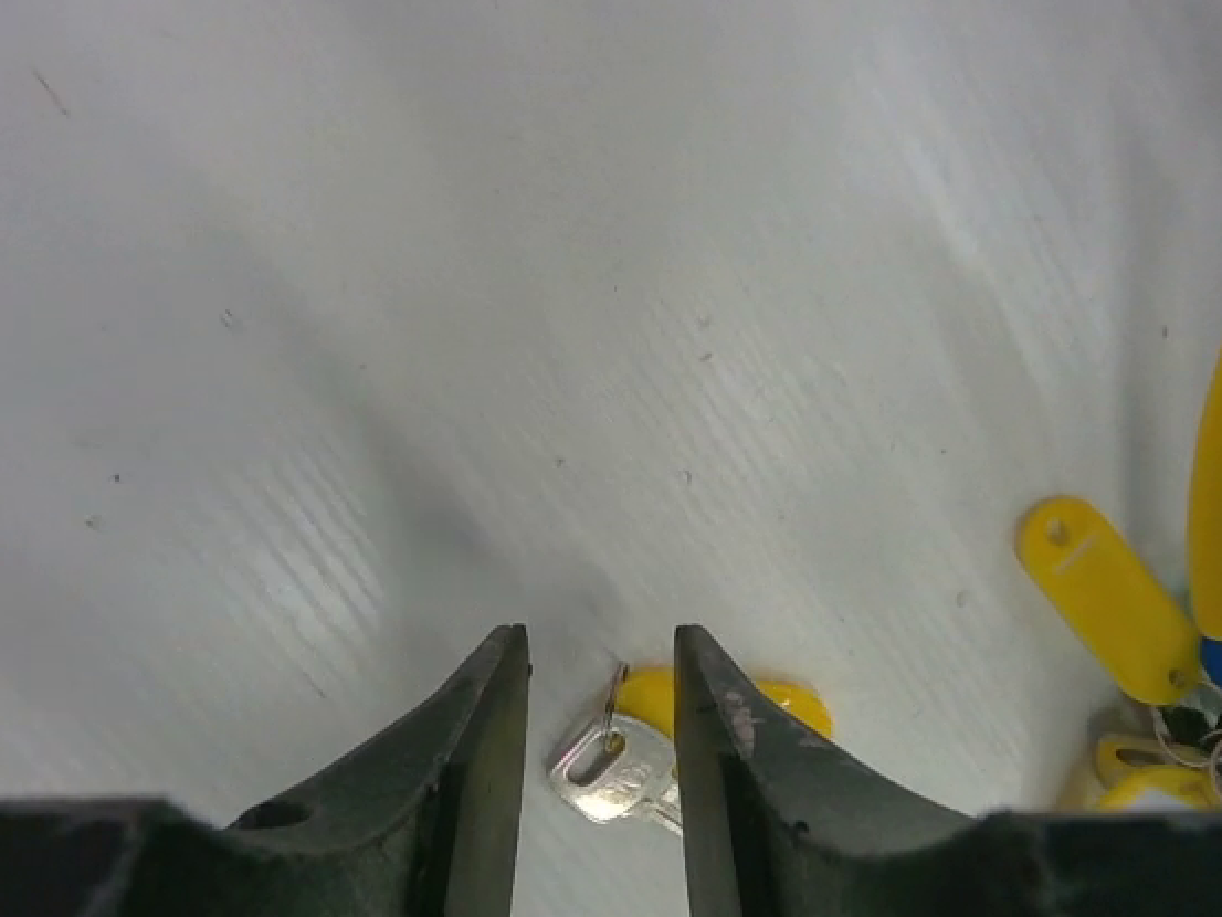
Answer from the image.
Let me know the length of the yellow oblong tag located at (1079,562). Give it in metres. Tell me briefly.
Somewhere around 0.048 m.
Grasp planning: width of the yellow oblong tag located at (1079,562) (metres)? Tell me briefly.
Probably around 0.020 m.
